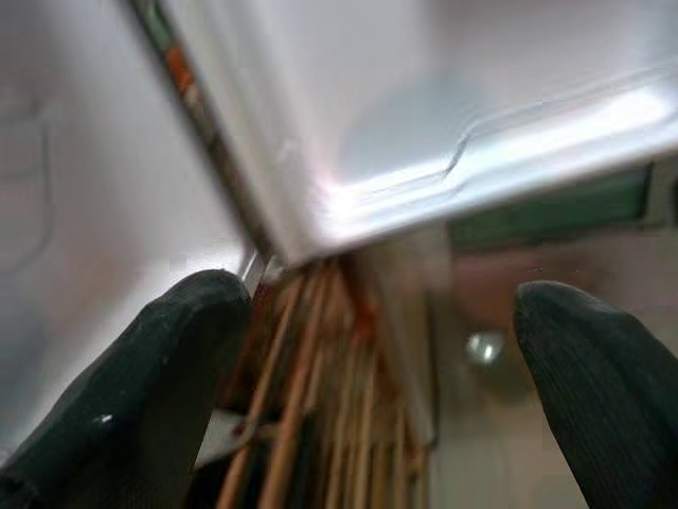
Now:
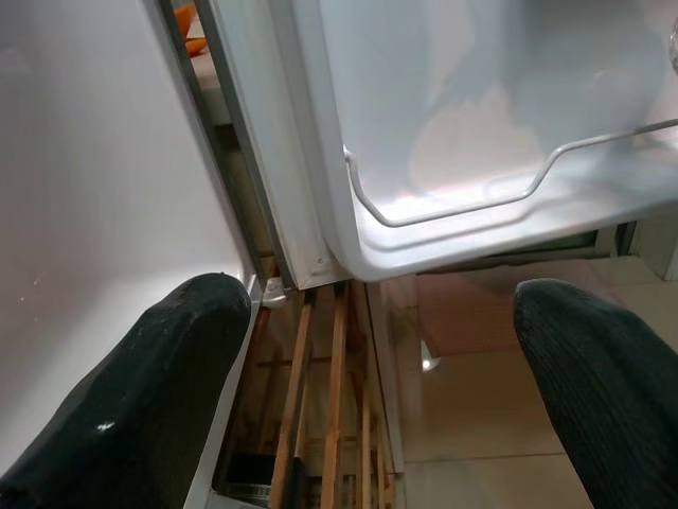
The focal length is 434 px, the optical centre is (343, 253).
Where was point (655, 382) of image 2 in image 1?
on the gripper
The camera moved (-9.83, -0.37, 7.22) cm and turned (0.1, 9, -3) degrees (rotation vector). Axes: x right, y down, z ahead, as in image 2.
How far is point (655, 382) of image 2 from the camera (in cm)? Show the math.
Same point in image 1: it moves with the camera, so can't triangulate
Estimated depth ≈ 6.0 cm
